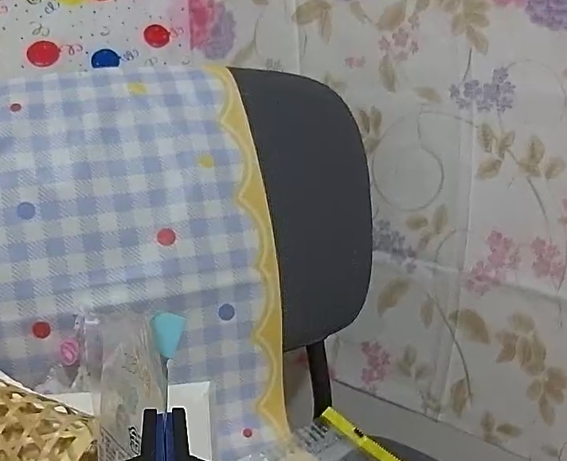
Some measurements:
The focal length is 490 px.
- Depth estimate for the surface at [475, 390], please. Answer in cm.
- 51.7 centimetres.
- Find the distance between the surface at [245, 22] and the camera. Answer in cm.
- 68.4 centimetres.
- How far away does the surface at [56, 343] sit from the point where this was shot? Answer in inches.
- 14.1 inches.
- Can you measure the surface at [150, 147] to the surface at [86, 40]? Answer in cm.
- 33.5 centimetres.
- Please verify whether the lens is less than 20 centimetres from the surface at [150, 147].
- No.
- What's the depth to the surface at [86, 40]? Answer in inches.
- 24.6 inches.
